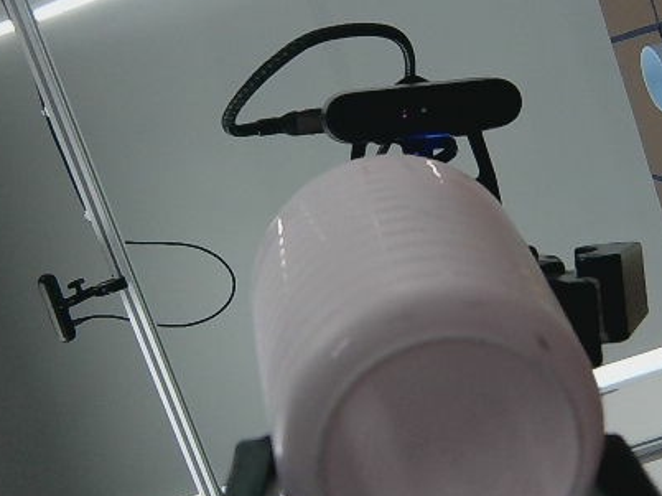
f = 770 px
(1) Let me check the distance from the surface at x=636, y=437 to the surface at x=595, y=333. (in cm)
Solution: 154.0cm
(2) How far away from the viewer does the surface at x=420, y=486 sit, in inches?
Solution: 5.2in
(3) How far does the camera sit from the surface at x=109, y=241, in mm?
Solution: 1364mm
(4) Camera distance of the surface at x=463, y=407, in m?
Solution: 0.127m
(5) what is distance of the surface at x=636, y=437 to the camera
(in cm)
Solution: 158.7cm
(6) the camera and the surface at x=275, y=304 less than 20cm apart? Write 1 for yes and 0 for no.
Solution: 1
